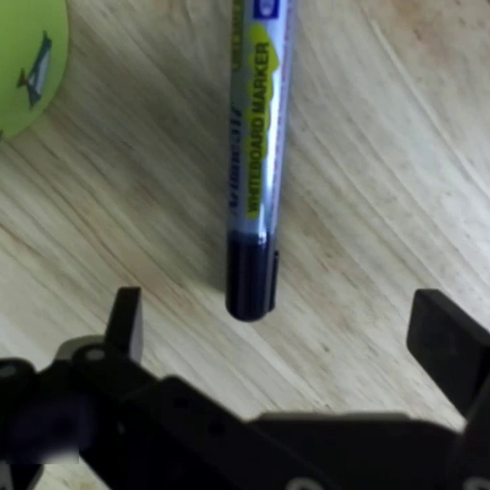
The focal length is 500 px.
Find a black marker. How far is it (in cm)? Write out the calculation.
Location: (260, 171)
Opposite edges: (230, 159), (283, 161)
Apparent size = √((283 - 230)² + (161 - 159)²) = 53 px
Real size ≈ 1.7 cm
Distance from the camera = focal length × real size / apparent size = 500 × 1.7 / 53 = 16.0 cm
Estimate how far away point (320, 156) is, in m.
0.173
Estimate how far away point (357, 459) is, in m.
0.086
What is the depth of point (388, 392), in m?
0.216
